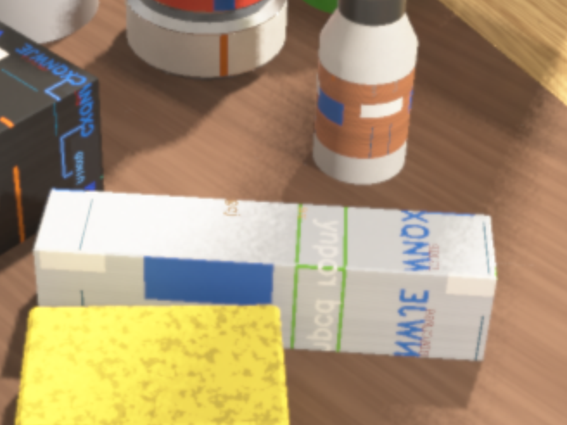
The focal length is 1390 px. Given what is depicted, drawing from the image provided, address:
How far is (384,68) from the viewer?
61.1 cm

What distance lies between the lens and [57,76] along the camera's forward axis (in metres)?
0.60

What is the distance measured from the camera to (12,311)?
22.80 inches

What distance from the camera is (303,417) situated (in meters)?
0.54

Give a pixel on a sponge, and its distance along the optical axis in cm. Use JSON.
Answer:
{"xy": [152, 399], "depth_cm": 49.8}
